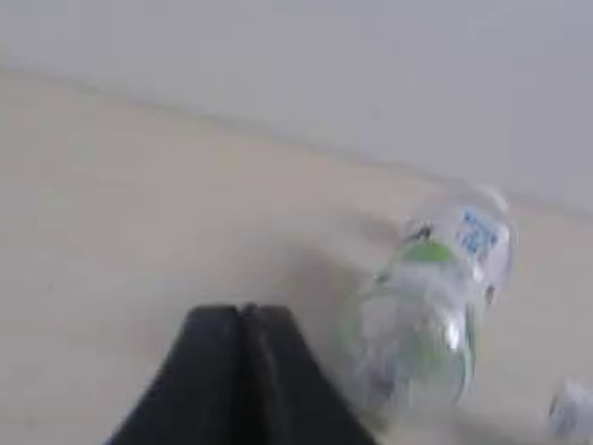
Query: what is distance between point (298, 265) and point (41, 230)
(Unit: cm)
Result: Straight line: 15.5 centimeters.
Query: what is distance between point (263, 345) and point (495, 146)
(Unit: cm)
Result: Straight line: 67.1 centimeters.
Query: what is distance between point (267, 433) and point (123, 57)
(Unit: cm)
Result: Straight line: 61.2 centimeters.
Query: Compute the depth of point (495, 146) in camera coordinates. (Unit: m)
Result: Depth: 0.750 meters.
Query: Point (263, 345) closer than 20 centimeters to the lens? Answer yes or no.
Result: yes
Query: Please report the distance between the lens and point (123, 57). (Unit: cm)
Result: The camera is 66.8 centimeters from point (123, 57).
